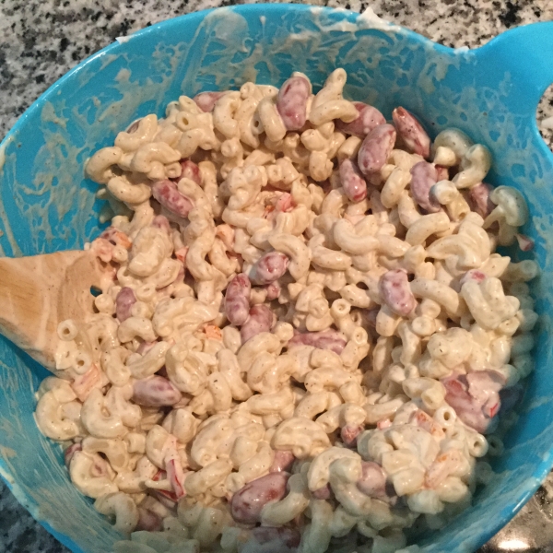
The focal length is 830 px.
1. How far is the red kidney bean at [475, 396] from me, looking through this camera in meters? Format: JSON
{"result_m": 0.247}
